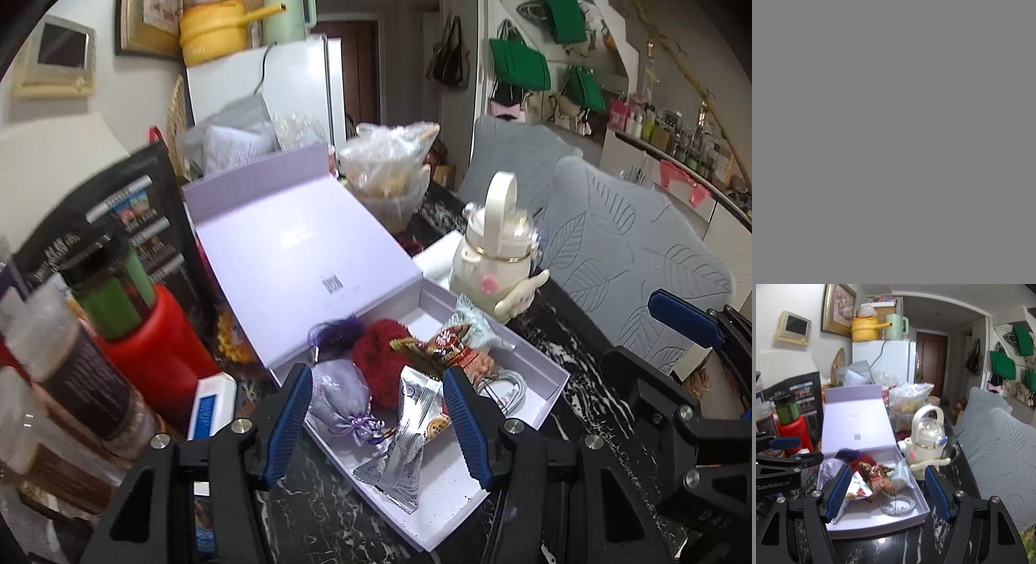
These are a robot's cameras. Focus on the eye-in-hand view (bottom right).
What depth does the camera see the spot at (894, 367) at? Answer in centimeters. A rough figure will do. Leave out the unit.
97

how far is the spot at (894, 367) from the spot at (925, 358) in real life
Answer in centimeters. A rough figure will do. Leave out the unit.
299

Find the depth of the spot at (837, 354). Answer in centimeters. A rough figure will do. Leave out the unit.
56

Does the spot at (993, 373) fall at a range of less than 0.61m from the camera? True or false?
False

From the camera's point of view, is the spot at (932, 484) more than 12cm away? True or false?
False

